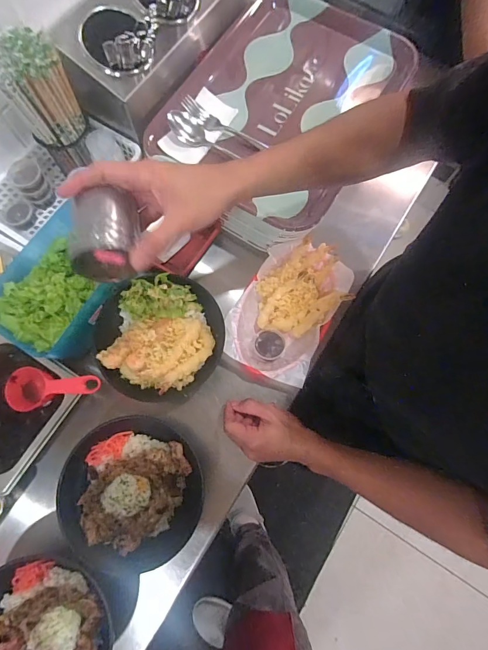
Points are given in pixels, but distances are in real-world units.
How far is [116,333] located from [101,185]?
0.28 m

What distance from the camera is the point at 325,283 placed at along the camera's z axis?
585mm

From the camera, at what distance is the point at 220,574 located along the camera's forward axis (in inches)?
37.87

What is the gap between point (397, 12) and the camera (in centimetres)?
117.9

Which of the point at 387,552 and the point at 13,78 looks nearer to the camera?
the point at 13,78

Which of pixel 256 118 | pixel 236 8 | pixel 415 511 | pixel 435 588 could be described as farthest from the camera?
pixel 435 588

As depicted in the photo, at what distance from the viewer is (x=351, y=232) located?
63.9 centimetres

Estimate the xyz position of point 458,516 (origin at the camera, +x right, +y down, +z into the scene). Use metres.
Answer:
(0.213, 0.191, 0.357)

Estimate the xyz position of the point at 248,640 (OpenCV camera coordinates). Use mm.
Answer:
(9, 571, 649)

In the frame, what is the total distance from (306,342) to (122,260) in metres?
0.33

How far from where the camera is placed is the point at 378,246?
632 mm

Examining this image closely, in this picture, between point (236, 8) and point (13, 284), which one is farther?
point (236, 8)

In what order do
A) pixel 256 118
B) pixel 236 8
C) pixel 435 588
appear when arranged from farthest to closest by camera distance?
pixel 435 588 → pixel 236 8 → pixel 256 118

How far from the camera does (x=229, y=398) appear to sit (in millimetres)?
574

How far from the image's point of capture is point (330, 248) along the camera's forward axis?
1.841 feet

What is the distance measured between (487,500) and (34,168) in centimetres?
75.4

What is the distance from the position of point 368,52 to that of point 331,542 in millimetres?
1345

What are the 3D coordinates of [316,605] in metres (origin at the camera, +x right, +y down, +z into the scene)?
(0.230, 0.886, 1.130)

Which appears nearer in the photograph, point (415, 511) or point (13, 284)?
point (415, 511)

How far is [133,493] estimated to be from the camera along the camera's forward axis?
46.1 centimetres

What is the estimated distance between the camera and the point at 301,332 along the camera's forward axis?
22.27 inches

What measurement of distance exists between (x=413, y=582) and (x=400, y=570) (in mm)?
52

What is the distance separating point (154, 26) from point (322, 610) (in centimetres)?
150.9
